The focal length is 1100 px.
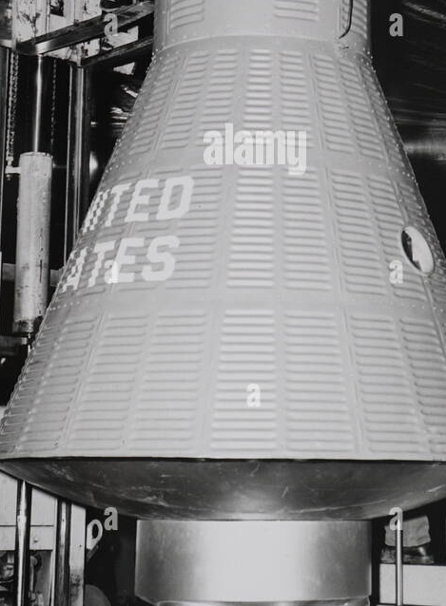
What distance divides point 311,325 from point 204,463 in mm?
384

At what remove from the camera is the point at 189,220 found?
8.67 ft

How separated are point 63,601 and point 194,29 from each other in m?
2.28

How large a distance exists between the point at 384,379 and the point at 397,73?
5372 mm

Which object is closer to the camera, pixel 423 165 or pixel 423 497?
pixel 423 497

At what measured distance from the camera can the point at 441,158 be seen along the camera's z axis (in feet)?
26.9

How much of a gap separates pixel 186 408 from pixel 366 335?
45cm

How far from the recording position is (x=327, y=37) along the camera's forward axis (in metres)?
2.92

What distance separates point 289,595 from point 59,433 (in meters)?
0.65

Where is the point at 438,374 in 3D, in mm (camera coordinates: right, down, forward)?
(513, 169, 2639)

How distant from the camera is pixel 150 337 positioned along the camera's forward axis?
2546 millimetres

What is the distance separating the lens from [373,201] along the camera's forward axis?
8.95 ft

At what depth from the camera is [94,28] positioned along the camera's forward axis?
157 inches

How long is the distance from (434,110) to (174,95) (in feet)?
17.6

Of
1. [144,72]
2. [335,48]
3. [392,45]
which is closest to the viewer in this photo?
[335,48]

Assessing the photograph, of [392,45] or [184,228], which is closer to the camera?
[184,228]

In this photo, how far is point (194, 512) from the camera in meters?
2.64

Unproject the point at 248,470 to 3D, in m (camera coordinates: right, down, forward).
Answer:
(0.06, 0.36, 2.43)

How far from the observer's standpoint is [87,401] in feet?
8.41

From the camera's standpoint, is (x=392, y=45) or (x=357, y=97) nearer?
(x=357, y=97)

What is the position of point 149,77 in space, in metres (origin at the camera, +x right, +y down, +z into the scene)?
(-0.20, -0.63, 3.02)

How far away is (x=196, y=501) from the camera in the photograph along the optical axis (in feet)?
8.48

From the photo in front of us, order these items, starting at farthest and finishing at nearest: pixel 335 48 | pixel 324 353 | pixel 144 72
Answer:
pixel 144 72
pixel 335 48
pixel 324 353
